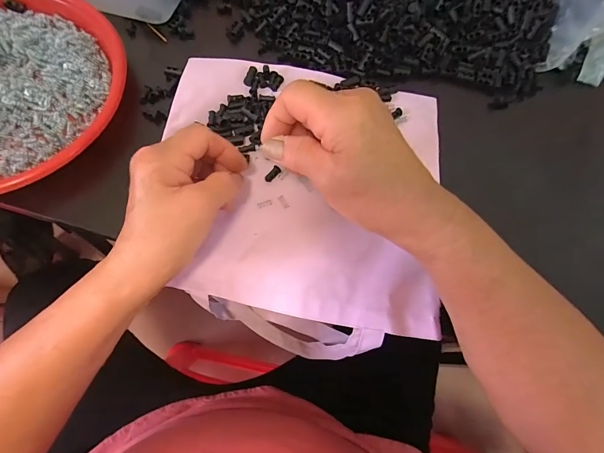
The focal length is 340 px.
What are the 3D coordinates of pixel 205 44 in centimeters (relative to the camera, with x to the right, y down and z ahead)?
(-10.9, -20.3, 37.1)

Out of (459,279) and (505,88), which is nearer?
(459,279)

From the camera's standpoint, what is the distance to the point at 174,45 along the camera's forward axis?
14.05 inches

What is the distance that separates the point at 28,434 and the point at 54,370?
5.2 cm

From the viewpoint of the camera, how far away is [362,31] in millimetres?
358

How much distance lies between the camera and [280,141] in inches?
9.25

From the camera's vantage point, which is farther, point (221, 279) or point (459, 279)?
point (221, 279)

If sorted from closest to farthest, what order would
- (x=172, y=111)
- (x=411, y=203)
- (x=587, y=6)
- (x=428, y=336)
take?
(x=411, y=203) < (x=428, y=336) < (x=172, y=111) < (x=587, y=6)

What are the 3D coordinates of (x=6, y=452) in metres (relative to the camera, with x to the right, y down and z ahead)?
(-0.196, 0.150, 0.207)

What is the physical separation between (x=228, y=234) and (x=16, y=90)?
24.4cm

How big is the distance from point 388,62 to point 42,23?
355 millimetres

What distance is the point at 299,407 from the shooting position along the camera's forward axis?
15.98 inches

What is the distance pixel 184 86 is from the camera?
0.323 meters

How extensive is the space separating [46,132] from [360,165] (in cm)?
28.6

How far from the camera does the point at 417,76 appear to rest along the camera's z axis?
37.6cm

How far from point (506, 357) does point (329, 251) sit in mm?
136

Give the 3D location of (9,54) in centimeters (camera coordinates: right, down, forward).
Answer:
(-28.4, -16.7, 30.4)

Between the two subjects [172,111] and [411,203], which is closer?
[411,203]

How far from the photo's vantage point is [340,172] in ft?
0.644

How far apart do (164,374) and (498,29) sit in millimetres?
575

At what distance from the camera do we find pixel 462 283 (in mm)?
217

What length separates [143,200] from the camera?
211 mm

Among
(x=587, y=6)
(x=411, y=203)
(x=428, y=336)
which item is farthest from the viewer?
(x=587, y=6)
